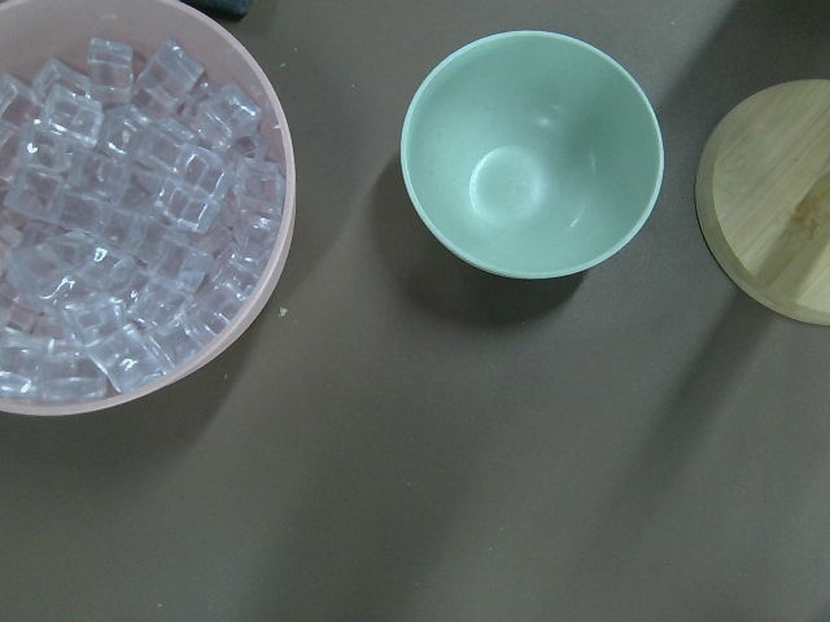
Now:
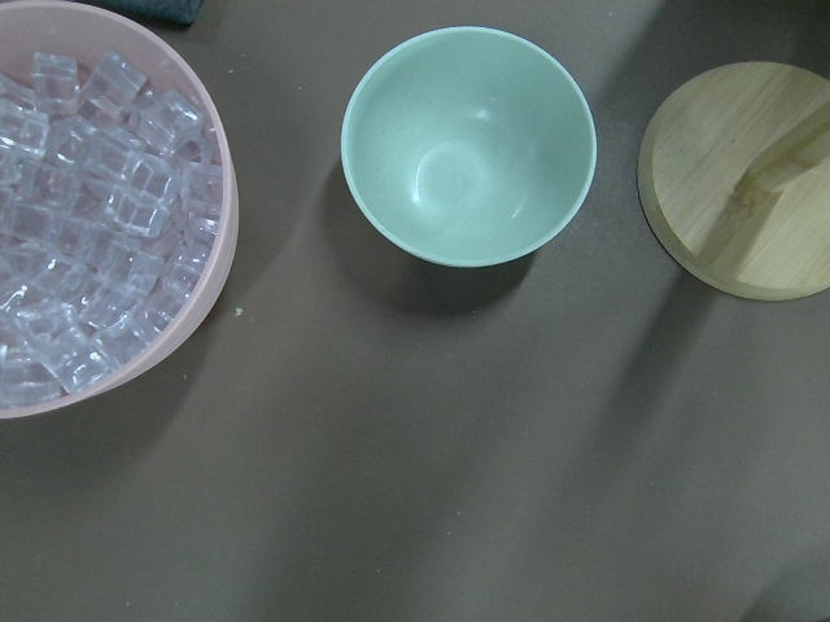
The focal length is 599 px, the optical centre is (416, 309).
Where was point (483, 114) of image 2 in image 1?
[544, 122]
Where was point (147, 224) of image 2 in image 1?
[196, 220]
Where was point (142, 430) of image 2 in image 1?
[180, 429]
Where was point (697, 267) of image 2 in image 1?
[754, 288]
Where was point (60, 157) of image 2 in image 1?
[111, 146]
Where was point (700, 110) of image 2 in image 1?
[764, 127]
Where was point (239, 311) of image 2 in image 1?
[283, 312]
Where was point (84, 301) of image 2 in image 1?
[134, 296]
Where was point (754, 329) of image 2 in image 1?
[809, 354]
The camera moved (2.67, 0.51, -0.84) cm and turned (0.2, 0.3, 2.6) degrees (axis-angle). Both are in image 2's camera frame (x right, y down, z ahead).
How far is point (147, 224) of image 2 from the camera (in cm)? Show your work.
In image 1: (196, 220)
Lens distortion: small
With the camera's turn undone = (196, 220) rotated by (-0.2, -0.3, -2.6) degrees = (189, 232)
Shift in x = 189 - 147 = 42 px
Pixels from centre = 189 - 416 = -227 px
Depth = (focal length * move right - pixels from centre * move ahead) / shift = (599 * 2.67 - (-227) * (-0.84)) / 42 = (1599.33 - 190.68) / 42 = 1408.65 / 42 = 33.5 cm
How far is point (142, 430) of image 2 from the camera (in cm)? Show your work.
In image 1: (180, 429)
Lens distortion: small
With the camera's turn undone = (180, 429) rotated by (-0.2, -0.3, -2.6) degrees = (182, 442)
Shift in x = 182 - 142 = 40 px
Pixels from centre = 182 - 416 = -234 px
Depth = (focal length * move right - pixels from centre * move ahead) / shift = (599 * 2.67 - (-234) * (-0.84)) / 40 = (1599.33 - 196.56) / 40 = 1402.77 / 40 = 35.1 cm
